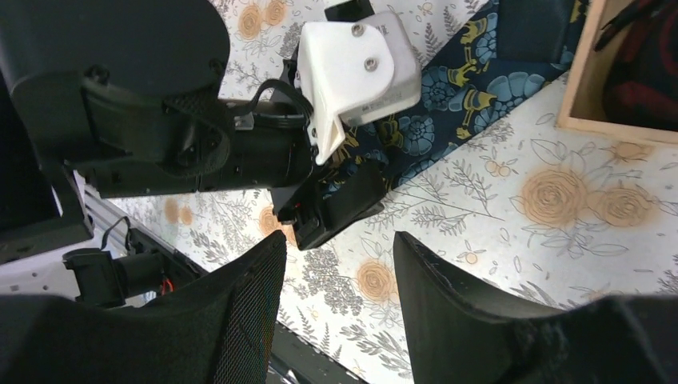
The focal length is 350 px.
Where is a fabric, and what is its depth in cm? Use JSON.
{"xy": [476, 86], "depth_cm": 26.5}
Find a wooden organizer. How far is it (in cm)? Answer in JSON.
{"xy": [582, 119], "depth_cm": 19.7}
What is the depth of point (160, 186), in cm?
18.3
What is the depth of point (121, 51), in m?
0.109
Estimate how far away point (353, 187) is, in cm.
20.6
